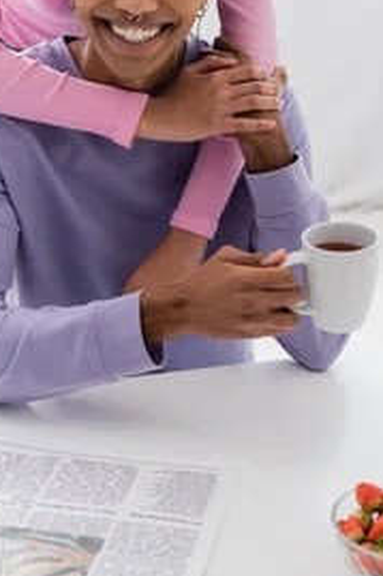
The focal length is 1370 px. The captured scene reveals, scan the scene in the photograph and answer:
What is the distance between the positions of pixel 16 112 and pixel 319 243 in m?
0.43

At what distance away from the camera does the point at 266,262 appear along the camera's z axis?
1.24m

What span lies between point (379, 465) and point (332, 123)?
2.46 m

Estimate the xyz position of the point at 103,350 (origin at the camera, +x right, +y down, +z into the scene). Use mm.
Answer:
(-81, 57, 1283)

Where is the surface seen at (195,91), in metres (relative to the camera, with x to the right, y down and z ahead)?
(0.00, -0.21, 1.47)

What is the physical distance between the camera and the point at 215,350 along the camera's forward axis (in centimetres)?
160

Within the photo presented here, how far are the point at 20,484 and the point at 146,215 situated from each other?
0.47 m

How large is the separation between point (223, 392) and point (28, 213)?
0.32 metres

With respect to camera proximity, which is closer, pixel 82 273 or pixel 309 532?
pixel 309 532

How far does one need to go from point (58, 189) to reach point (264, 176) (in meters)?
0.23

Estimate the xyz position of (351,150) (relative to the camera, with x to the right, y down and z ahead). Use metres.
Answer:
(0.42, -0.36, 3.59)

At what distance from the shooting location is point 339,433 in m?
1.24

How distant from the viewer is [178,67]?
1.55 m

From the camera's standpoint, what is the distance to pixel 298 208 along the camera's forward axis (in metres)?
1.47

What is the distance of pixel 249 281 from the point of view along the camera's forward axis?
1238 mm

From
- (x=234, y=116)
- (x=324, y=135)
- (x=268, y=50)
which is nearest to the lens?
(x=234, y=116)

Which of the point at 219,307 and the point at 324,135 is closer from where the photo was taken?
the point at 219,307

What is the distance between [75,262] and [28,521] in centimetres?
48

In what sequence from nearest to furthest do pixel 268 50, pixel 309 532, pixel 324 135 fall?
1. pixel 309 532
2. pixel 268 50
3. pixel 324 135

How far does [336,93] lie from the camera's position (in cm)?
355

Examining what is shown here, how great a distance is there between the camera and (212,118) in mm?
1437

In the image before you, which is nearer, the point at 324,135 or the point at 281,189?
the point at 281,189

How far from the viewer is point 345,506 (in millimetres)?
1052
